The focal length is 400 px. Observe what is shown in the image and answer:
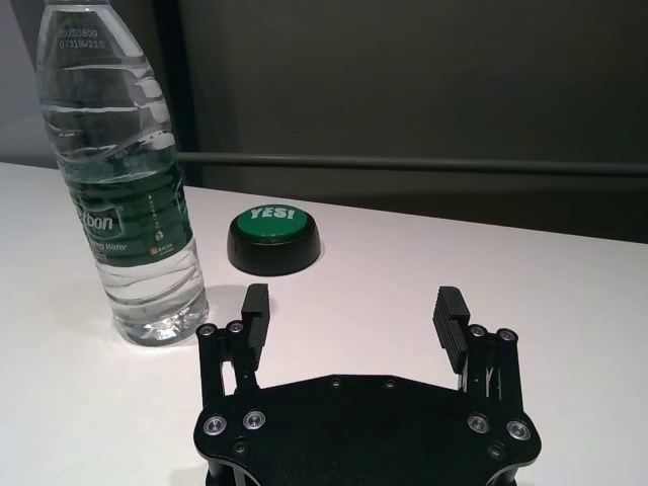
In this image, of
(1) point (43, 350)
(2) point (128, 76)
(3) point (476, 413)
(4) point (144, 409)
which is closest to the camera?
(3) point (476, 413)

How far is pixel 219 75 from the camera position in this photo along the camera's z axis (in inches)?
30.41

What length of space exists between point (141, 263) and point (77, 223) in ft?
0.765

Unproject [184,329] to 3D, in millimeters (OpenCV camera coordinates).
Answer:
(-94, 55, 265)

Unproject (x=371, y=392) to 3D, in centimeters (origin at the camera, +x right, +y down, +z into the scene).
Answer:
(1.2, 3.9, 10.8)

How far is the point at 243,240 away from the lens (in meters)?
0.315

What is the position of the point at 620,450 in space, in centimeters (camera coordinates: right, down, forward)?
(14.1, 9.7, 19.0)

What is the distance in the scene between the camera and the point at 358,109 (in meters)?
0.759

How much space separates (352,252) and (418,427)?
257mm

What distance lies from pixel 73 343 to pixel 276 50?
63.8 centimetres

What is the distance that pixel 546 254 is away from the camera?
13.34 inches

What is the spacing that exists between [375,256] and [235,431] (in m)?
0.257

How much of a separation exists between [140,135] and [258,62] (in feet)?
2.030

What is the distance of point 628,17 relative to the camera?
0.609 metres

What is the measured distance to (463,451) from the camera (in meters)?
0.095

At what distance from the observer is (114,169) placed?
0.202 metres

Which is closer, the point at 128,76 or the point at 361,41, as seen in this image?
the point at 128,76

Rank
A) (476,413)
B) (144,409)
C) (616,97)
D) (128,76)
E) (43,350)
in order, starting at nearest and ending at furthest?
(476,413), (128,76), (144,409), (43,350), (616,97)

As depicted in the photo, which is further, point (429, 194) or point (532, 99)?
point (429, 194)

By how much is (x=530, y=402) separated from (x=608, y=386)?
49 mm

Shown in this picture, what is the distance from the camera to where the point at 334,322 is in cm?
27.4

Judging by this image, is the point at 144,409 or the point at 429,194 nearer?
the point at 144,409

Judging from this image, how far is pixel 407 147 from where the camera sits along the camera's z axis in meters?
0.779
